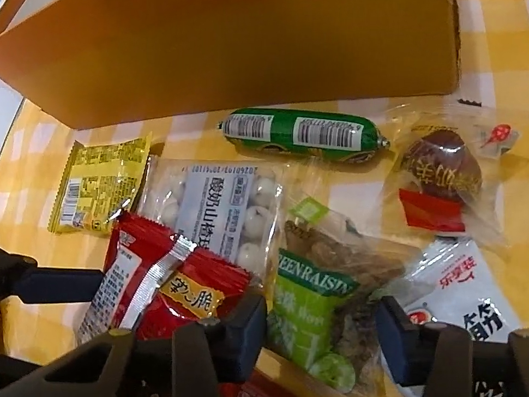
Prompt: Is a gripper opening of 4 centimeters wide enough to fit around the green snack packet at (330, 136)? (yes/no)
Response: yes

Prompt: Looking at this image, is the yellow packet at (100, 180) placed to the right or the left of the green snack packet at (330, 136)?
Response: left

